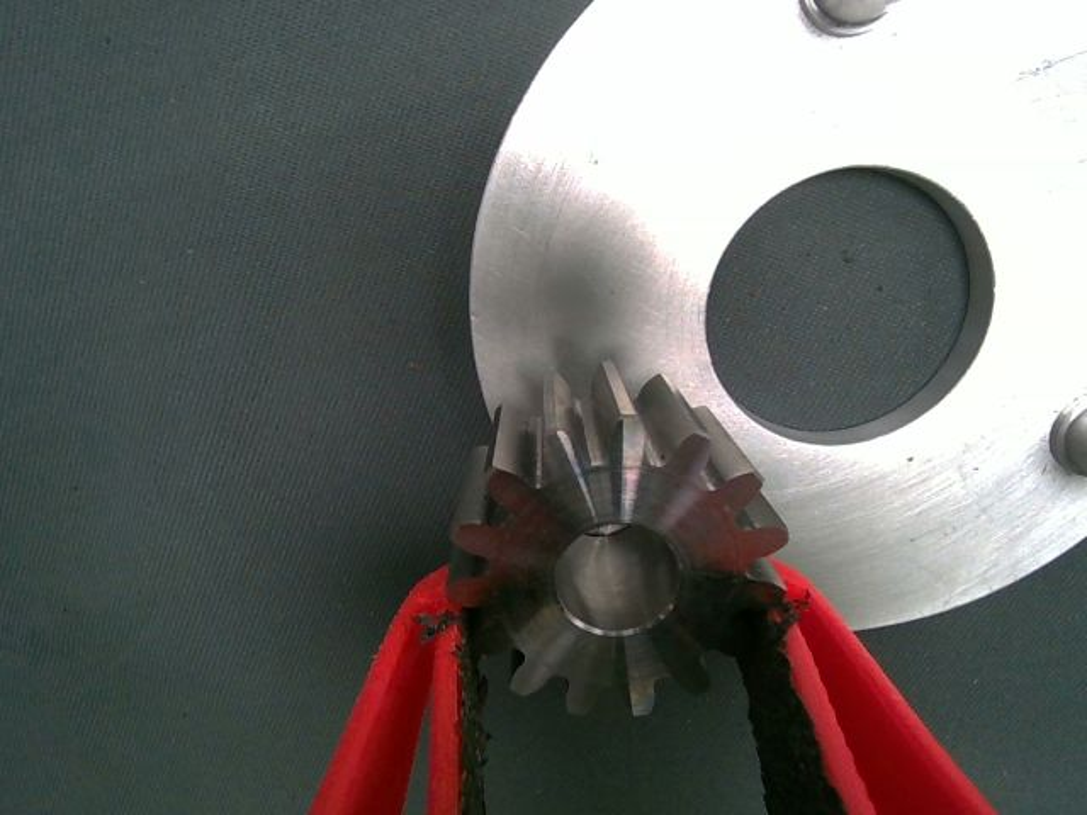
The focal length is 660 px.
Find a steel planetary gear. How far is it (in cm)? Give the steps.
Pixel: (639, 564)
Opposite edges: (484, 626), (742, 454)
Apparent size = √((742 − 484)² + (626 − 454)²) = 310 px
True size ≈ 3.8 cm
Distance = focal length × true size ÷ apparent size = 660 × 3.8 ÷ 310 = 8.1 cm
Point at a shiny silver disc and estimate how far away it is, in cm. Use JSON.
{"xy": [673, 114], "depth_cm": 10.8}
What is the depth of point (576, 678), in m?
0.085
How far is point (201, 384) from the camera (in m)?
0.135
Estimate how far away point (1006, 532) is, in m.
0.128
